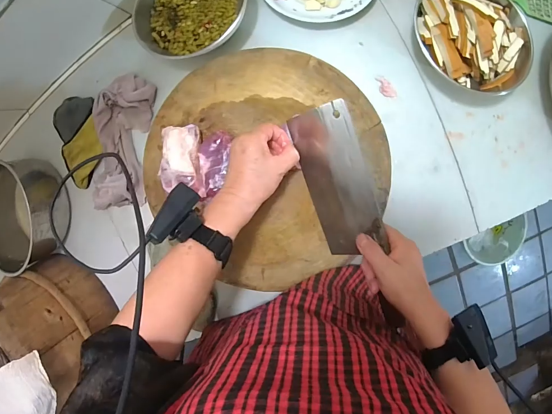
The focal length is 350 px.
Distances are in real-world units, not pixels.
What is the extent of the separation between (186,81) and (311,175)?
23.9 cm

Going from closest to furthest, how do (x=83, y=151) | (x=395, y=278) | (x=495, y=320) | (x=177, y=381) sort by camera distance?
1. (x=177, y=381)
2. (x=395, y=278)
3. (x=83, y=151)
4. (x=495, y=320)

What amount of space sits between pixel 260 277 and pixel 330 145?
0.231 metres

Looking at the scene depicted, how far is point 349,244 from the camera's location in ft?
1.456

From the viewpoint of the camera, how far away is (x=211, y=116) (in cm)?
49.6

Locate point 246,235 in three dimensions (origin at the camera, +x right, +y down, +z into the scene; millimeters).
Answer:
(-44, 44, 520)

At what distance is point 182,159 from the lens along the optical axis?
47.4cm

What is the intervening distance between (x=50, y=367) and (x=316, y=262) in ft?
1.573

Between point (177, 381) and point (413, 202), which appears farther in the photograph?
point (413, 202)

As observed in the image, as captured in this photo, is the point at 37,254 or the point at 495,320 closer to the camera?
the point at 37,254

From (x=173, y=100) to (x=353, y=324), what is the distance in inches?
16.26

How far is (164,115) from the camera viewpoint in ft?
1.657

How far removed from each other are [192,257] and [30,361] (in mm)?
353

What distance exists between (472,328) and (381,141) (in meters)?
0.272

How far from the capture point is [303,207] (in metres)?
0.488

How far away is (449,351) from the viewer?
1.074 feet

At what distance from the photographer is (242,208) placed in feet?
1.292

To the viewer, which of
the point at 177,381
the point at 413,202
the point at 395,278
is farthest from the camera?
the point at 413,202

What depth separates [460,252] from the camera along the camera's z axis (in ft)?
4.080

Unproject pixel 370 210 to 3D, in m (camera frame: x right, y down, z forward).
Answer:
(0.112, 0.003, 0.402)

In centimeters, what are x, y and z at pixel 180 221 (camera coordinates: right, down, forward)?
(-10.2, 1.4, 35.9)

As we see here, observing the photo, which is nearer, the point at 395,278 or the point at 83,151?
the point at 395,278

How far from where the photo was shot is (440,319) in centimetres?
34.6
